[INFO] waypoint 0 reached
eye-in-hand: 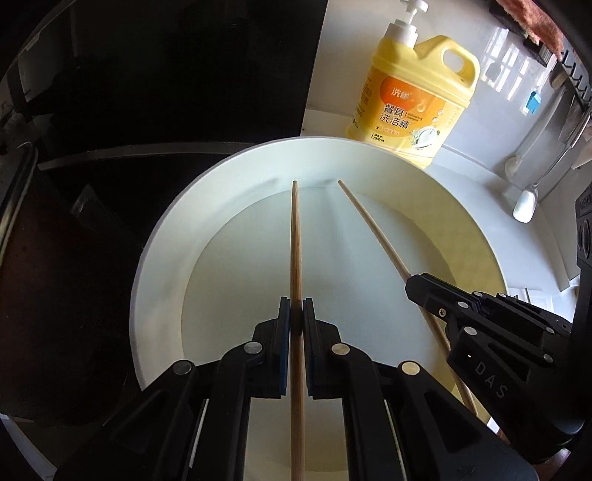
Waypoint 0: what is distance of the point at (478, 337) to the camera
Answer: Relative to the camera, the point at (478, 337) sits at a depth of 68 mm.
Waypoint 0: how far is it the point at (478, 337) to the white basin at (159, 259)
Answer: The real-world distance between the point at (478, 337) and the white basin at (159, 259) is approximately 174 mm.
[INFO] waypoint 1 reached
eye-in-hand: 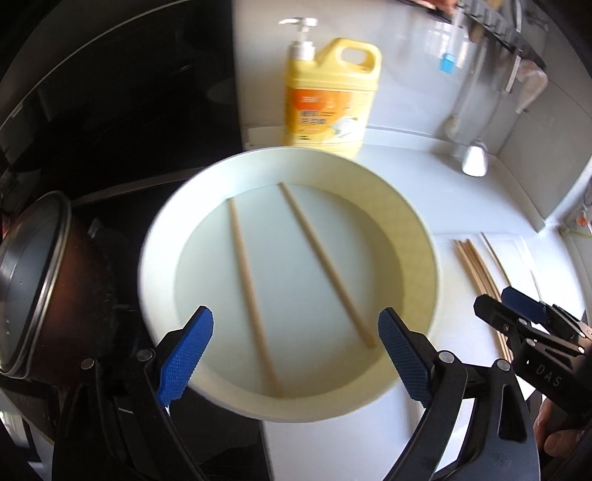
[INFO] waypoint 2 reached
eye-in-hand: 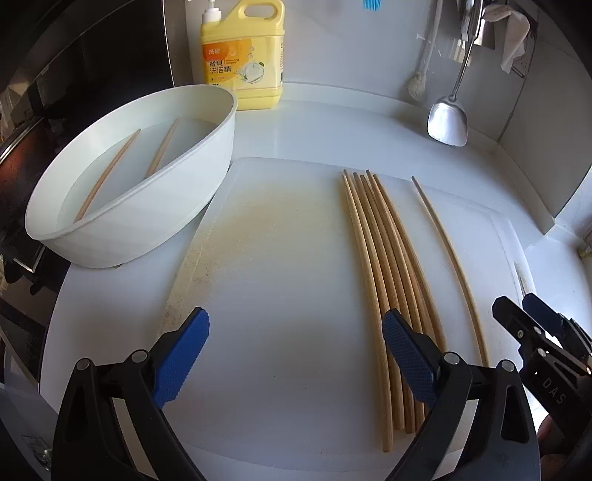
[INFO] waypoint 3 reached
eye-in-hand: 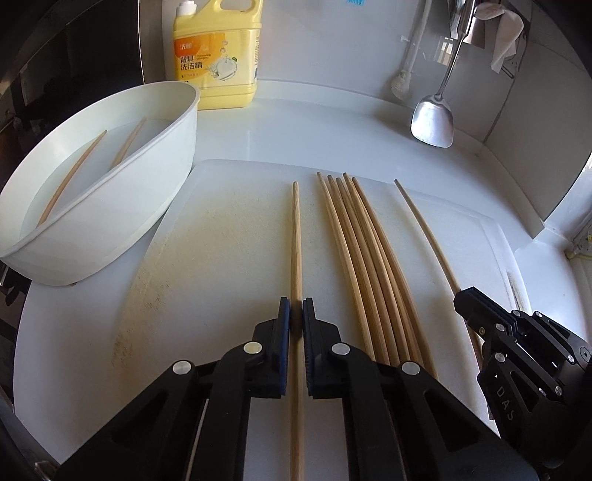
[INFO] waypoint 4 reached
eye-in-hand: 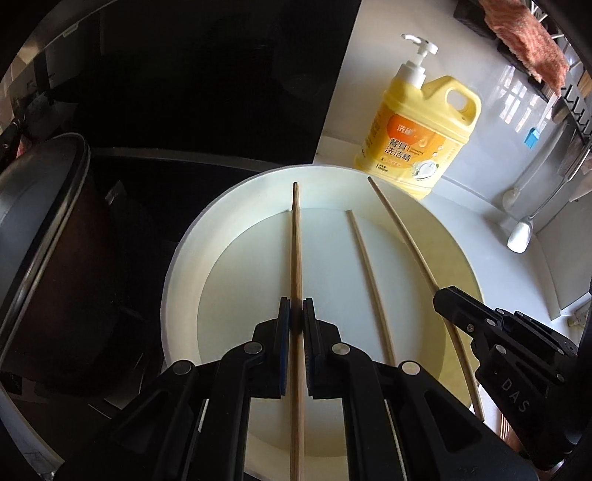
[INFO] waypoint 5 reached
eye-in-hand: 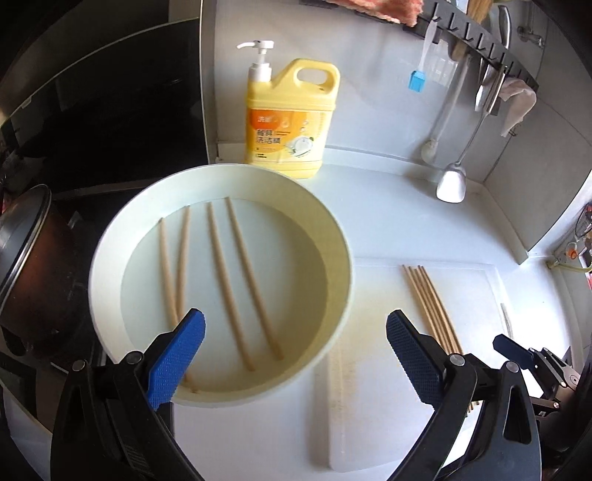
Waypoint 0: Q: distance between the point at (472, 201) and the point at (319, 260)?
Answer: Straight-line distance, the point at (472, 201) to the point at (319, 260): 343 mm.
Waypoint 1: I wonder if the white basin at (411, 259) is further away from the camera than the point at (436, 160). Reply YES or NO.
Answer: NO
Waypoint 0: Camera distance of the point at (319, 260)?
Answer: Looking through the camera, the point at (319, 260) is about 189 mm away.
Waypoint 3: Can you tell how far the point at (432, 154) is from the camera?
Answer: Measured from the camera, the point at (432, 154) is 319 mm away.
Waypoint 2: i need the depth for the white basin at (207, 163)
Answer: The camera sees the white basin at (207, 163) at a depth of 164 mm.
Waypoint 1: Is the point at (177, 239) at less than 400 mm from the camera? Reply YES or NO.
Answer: YES
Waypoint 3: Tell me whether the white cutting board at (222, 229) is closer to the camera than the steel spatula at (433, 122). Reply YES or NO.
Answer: YES
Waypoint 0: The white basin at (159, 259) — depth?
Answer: The white basin at (159, 259) sits 123 mm from the camera.
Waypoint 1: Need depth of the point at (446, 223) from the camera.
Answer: The point at (446, 223) has a depth from the camera of 324 mm.
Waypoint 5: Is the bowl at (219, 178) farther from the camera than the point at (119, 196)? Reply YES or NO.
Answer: NO
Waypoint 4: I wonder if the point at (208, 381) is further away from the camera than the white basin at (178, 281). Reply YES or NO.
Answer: NO
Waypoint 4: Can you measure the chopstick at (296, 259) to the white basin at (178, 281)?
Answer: The white basin at (178, 281) lies at a distance from the chopstick at (296, 259) of about 85 mm.
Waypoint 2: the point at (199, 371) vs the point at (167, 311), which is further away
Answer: Measured from the camera, the farther of the point at (199, 371) and the point at (167, 311) is the point at (167, 311).
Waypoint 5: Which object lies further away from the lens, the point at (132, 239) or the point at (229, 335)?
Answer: When the point at (132, 239) and the point at (229, 335) are compared by camera distance, the farther is the point at (132, 239).
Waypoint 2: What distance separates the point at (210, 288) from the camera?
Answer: The point at (210, 288) appears at a camera distance of 154 mm.
